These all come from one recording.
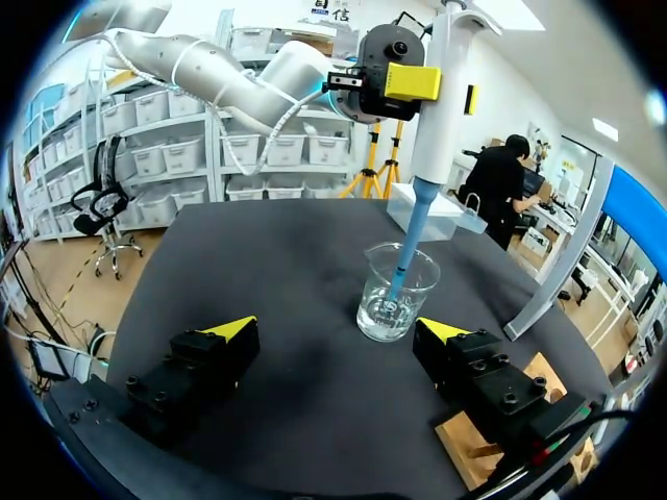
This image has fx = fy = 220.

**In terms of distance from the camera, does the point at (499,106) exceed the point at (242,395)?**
yes

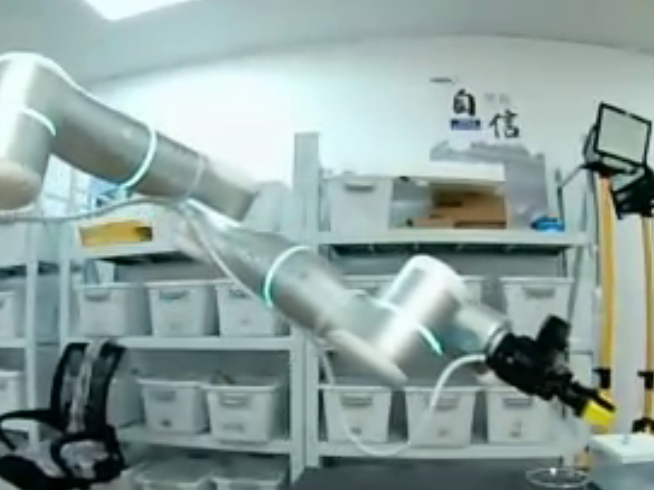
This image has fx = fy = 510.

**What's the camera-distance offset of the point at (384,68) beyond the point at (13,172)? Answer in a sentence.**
It's 87.0 inches farther away.

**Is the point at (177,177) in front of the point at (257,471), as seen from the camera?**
yes

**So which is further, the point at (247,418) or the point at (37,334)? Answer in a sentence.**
The farther one is the point at (37,334).

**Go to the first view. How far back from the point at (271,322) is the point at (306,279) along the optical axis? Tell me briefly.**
Roughly 2.4 inches.

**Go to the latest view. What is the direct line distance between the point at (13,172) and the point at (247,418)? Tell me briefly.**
approx 63.4 inches

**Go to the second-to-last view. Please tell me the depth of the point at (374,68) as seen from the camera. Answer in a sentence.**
That's 6.0 inches.

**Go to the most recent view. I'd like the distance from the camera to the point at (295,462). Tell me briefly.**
Looks like 74.7 inches.

